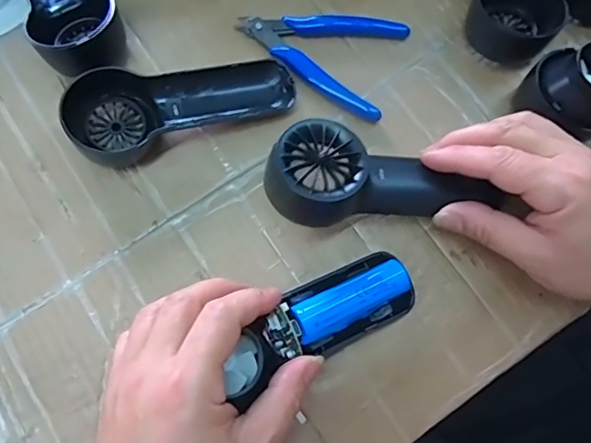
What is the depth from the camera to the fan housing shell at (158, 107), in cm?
34.6
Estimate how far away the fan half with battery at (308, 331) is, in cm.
29.3
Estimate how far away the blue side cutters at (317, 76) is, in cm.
36.6
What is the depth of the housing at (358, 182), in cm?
30.5
